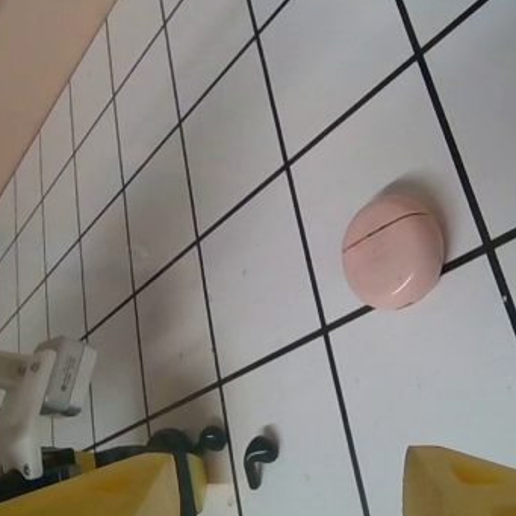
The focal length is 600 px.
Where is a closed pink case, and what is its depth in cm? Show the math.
Position in the image: (394, 251)
Opposite edges: (394, 192), (394, 309)
Apparent size = 309 - 192 = 117 px
Physical size: about 5.0 cm
Depth = focal length * physical size / apparent size = 600 * 5.0 / 117 = 25.6 cm
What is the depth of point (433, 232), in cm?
24.7
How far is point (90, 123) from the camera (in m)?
0.602
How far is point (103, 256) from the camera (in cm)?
54.0
